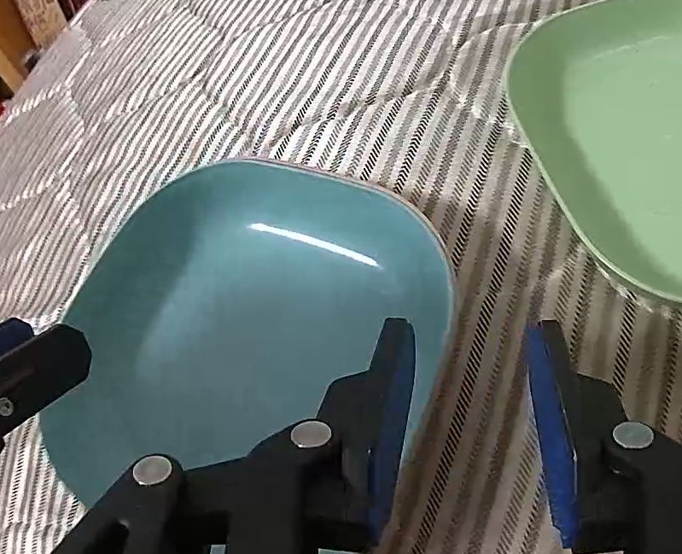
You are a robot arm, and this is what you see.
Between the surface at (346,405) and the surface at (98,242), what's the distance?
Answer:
0.213 meters
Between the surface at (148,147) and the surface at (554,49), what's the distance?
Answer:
0.218 meters
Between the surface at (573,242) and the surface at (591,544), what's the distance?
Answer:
0.128 meters
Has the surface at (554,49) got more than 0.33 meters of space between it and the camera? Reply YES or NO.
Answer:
NO
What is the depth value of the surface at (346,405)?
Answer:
0.093 meters
